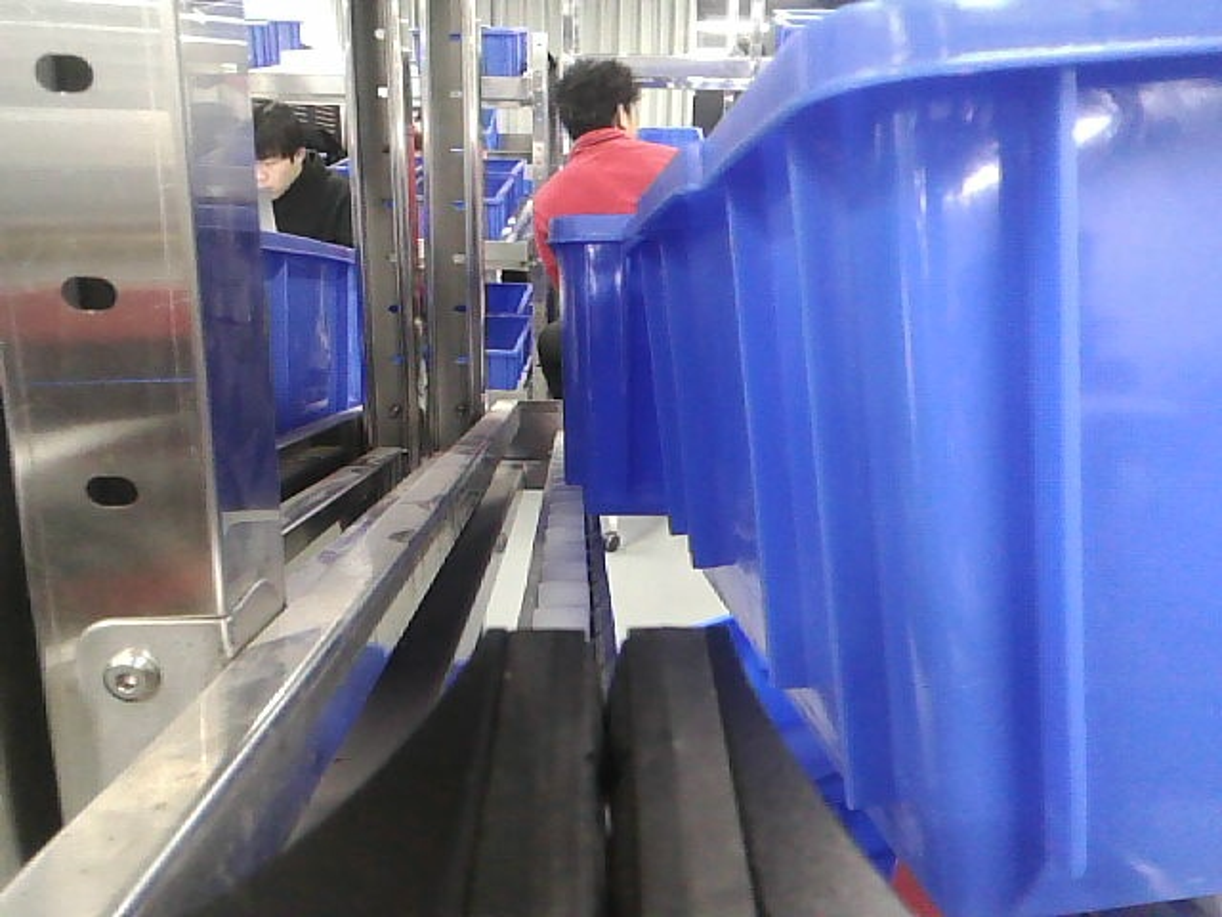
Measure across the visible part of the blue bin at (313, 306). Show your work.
Real span ≈ 16.2 cm
Edges: (308, 239), (322, 417)
Span in pixels = sqrt((322 - 308)^2 + (417 - 239)^2) = 179 px
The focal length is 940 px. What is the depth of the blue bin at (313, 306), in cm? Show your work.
Depth = focal length * real span / span in pixels = 940 * 16.2 / 179 = 85.1 cm
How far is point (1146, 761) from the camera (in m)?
0.18
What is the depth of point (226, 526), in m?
0.26
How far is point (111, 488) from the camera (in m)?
0.24
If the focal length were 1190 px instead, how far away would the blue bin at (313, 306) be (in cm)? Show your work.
Depth = focal length * real span / span in pixels = 1190 * 16.2 / 179 = 107.7 cm
